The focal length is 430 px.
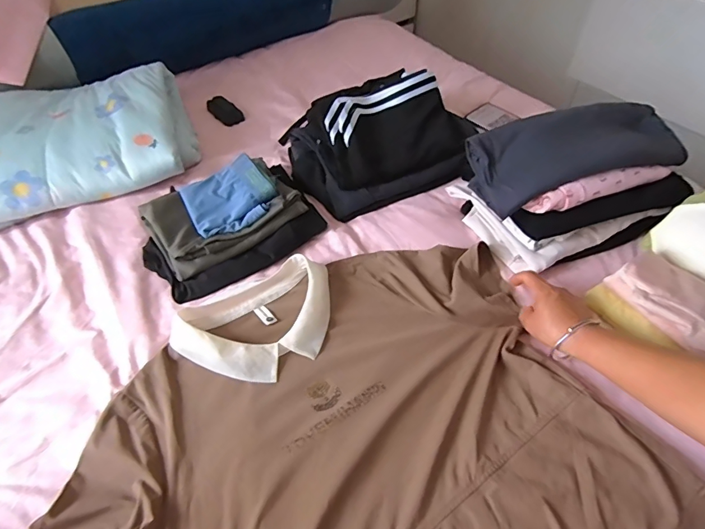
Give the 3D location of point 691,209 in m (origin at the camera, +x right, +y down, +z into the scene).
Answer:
(0.462, -0.074, 0.627)

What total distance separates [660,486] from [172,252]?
0.680m

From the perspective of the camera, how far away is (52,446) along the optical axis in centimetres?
51.2

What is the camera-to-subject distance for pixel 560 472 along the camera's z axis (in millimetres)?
486

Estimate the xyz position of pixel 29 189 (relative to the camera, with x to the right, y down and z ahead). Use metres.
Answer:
(-0.584, -0.134, 0.751)

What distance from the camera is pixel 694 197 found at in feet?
2.193

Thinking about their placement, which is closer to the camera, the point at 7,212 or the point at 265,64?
the point at 7,212

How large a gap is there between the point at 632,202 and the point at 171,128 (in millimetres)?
802

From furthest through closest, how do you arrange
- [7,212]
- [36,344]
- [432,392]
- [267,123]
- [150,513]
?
[267,123] → [7,212] → [36,344] → [432,392] → [150,513]

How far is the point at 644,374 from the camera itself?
453mm

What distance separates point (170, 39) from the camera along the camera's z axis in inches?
43.69

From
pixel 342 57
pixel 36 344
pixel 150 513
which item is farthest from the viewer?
pixel 342 57

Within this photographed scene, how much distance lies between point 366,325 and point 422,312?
0.086m

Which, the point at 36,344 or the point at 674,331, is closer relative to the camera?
the point at 674,331

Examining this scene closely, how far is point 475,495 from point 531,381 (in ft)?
0.534

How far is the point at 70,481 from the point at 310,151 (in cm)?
64.4

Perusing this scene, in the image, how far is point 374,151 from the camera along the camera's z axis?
779mm

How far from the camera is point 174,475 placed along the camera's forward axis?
1.555 ft

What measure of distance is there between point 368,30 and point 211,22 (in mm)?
423

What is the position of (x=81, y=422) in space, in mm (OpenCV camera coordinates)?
(-351, 204, 531)

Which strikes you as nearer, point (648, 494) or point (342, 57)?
point (648, 494)

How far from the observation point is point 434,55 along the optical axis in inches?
44.93

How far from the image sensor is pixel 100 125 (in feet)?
2.727
